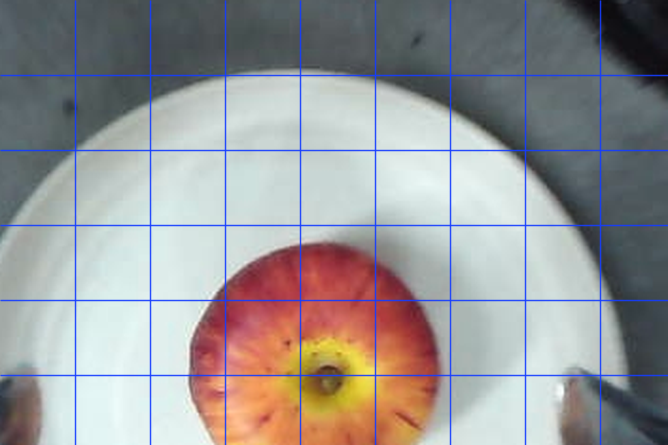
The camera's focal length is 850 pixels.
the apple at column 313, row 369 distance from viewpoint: 21.4 cm.
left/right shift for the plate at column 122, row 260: 5.9 cm to the left.
